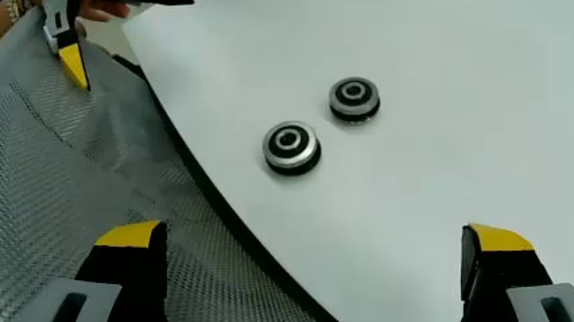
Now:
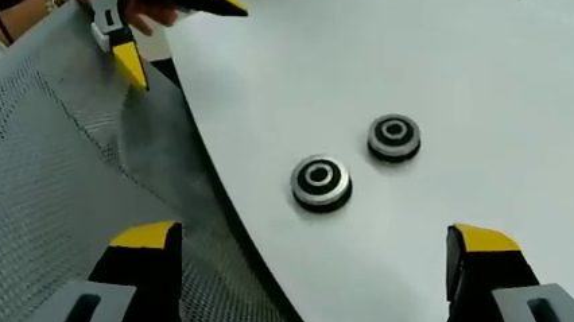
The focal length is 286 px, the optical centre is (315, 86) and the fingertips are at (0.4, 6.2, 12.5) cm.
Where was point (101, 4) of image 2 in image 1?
[53, 7]
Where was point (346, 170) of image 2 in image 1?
[313, 132]
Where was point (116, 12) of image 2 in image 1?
[65, 14]
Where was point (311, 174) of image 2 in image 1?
[281, 139]
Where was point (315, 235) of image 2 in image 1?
[290, 196]
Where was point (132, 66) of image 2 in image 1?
[75, 68]
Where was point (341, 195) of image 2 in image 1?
[310, 156]
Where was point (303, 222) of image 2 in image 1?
[279, 186]
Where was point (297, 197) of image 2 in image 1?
[269, 162]
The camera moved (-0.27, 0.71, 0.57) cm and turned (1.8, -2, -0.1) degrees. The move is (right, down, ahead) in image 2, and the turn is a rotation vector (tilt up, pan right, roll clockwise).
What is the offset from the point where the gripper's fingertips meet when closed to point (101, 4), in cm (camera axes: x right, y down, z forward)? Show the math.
Match in image 1: (53, 7)
Lens distortion: too large to triangulate
Depth ≈ 21.2 cm
Right of the camera ≈ -20.7 cm
Down from the camera ≈ -7.9 cm
From the fingertips = (right, down, depth) − fingertips = (-20.7, -7.9, 21.2) − (0.4, 6.2, 12.5) = (-21.1, -14.1, 8.7) cm
Between the fingers? no
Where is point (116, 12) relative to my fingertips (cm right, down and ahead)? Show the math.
Match in image 1: (65, 14)
Lens distortion: too large to triangulate
Depth ≈ 21.7 cm
Right of the camera ≈ -18.8 cm
Down from the camera ≈ -7.0 cm
From the fingertips = (right, down, depth) − fingertips = (-18.8, -7.0, 21.7) − (0.4, 6.2, 12.5) = (-19.2, -13.2, 9.2) cm
Between the fingers? no
